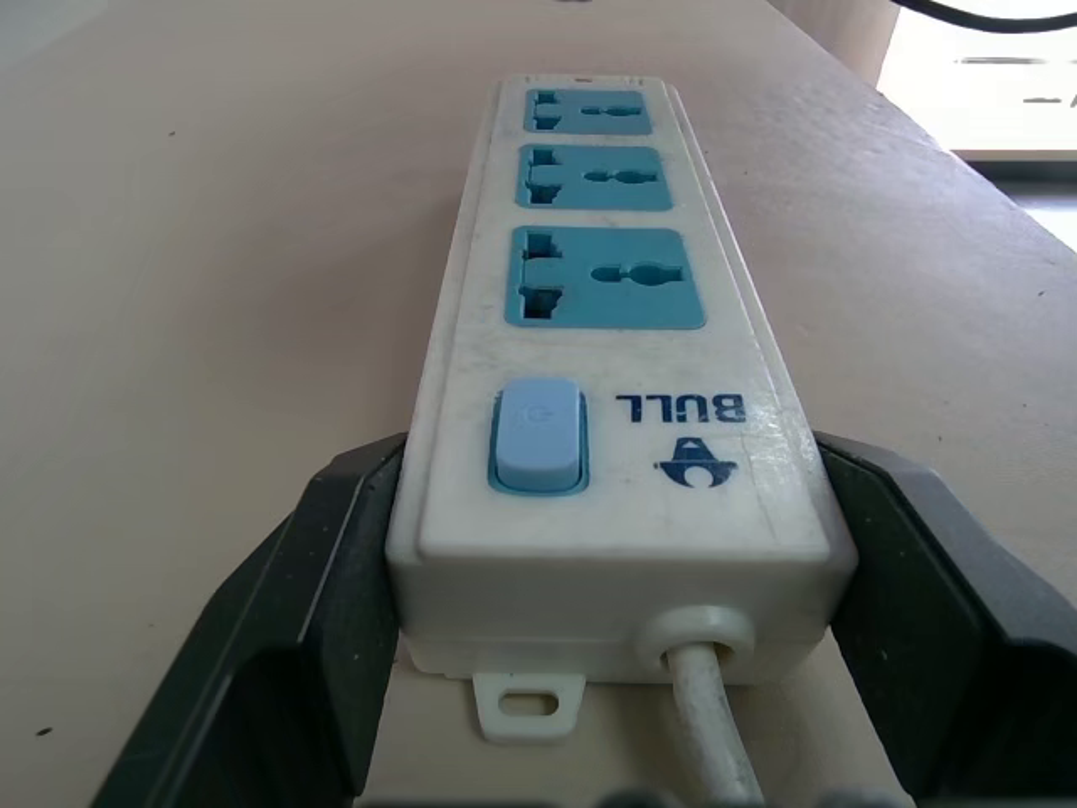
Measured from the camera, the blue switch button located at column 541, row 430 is 87 millimeters away.
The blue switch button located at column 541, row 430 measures 12 millimeters across.
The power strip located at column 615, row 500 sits 83 millimeters from the camera.
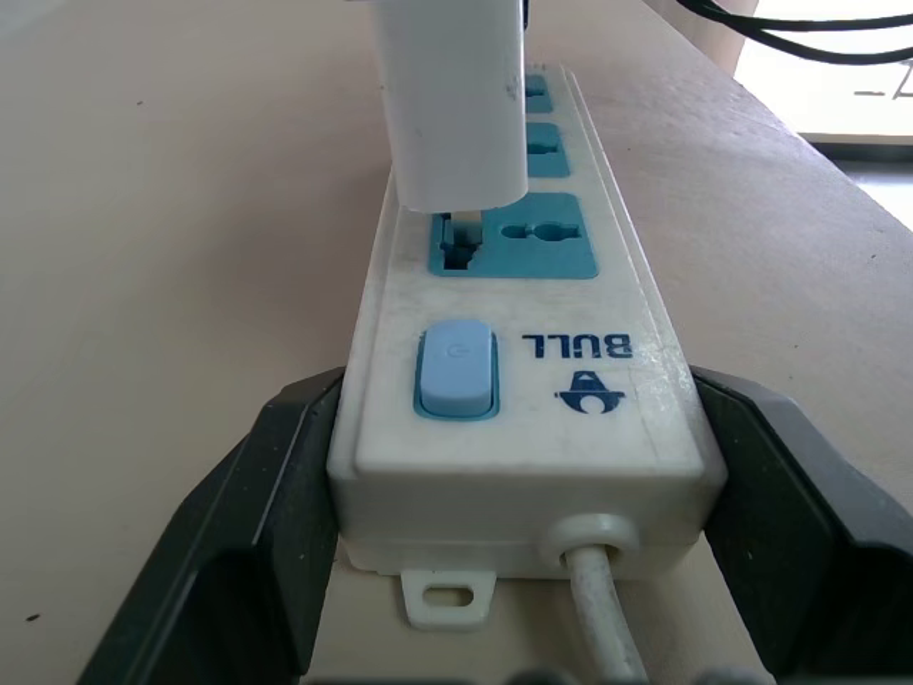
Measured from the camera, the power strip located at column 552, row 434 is 79 millimeters away.
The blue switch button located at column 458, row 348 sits 91 millimeters from the camera.
